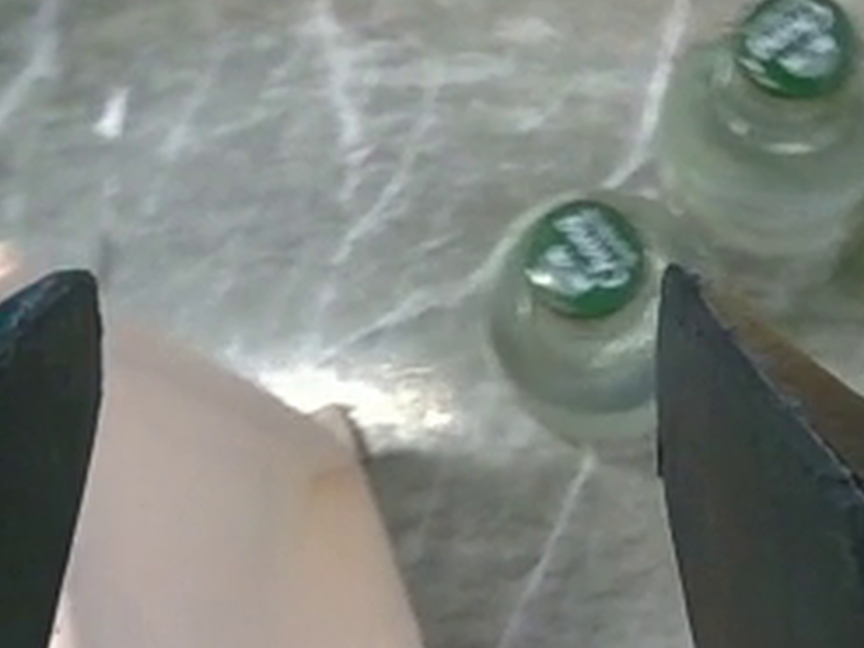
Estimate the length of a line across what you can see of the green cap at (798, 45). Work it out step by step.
Actual size ≈ 2.6 cm
Opposite edges: (736, 45), (855, 45)
Size in the image = 855 − 736 = 119 px
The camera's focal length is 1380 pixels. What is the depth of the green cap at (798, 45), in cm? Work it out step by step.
Depth = focal length × actual size ÷ size in the image = 1380 × 2.6 ÷ 119 = 30.2 cm
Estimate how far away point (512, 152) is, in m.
0.49
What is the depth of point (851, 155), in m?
0.34
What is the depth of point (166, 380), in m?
0.31
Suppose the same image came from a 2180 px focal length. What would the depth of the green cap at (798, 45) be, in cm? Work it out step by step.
Depth = focal length × actual size ÷ size in the image = 2180 × 2.6 ÷ 119 = 47.6 cm
